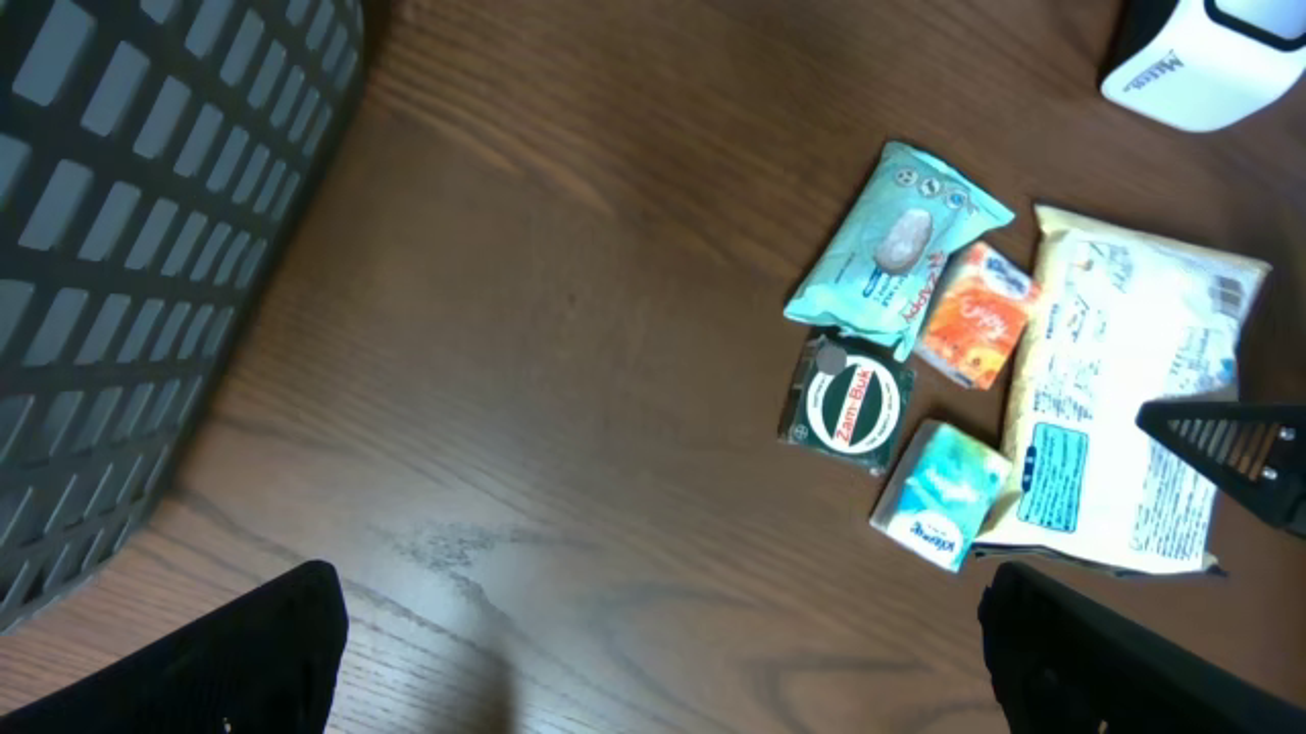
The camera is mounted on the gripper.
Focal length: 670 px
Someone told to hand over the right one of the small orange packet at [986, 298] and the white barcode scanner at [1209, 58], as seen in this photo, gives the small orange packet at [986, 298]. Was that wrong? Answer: yes
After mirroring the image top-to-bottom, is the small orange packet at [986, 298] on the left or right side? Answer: right
